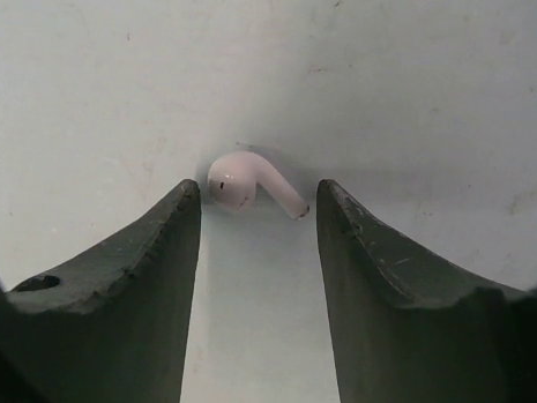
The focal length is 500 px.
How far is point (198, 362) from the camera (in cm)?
16.3
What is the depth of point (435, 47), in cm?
14.3
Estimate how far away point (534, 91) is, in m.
0.145
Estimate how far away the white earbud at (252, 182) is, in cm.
15.3
